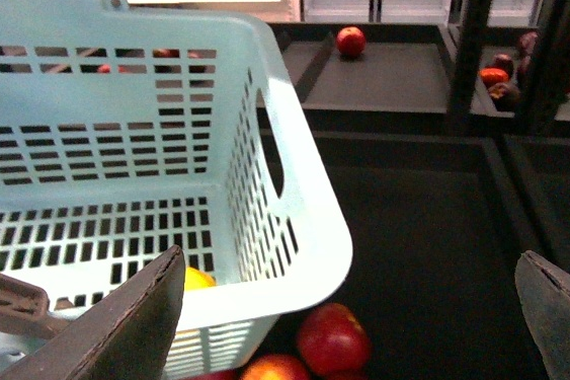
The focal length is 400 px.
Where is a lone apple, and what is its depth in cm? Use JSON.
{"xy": [349, 41], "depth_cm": 126.7}
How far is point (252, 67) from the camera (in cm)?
35.4
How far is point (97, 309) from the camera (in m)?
0.07
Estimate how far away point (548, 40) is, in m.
0.71
